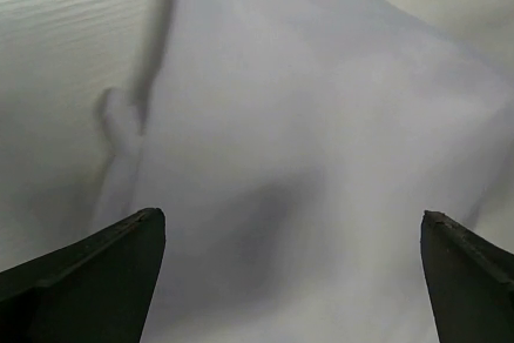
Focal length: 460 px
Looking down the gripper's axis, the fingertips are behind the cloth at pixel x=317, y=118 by 10 centimeters.
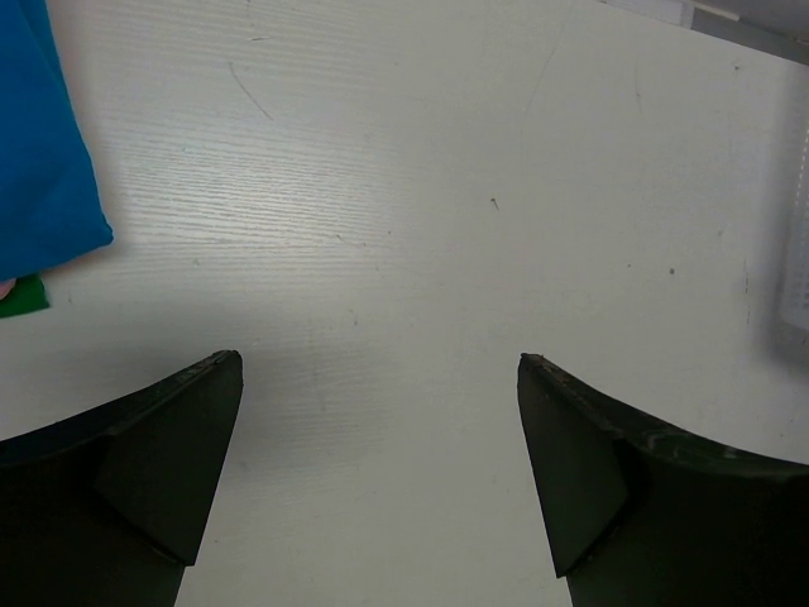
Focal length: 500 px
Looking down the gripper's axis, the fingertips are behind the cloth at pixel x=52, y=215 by 9 centimeters.
